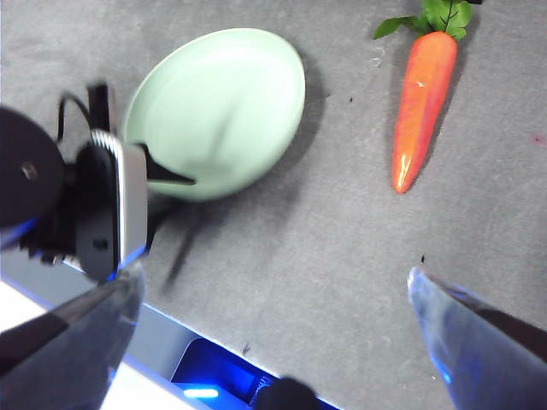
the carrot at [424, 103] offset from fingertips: 4.6 inches right, then 1.4 inches up, then 8.2 inches forward
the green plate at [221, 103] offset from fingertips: 2.5 inches left, then 0.9 inches up, then 12.3 inches forward
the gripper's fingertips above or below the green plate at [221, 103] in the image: below
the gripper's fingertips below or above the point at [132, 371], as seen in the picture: above
